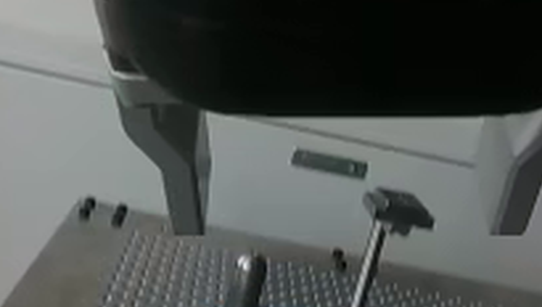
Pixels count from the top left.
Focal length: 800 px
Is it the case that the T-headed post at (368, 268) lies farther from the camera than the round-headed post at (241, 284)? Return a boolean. True
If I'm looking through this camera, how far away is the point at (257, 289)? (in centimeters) 27.5
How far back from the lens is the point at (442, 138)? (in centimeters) 132.7
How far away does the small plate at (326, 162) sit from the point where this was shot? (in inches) 48.7
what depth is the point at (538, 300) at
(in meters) 0.780
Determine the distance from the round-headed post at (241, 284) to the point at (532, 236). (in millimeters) 1096
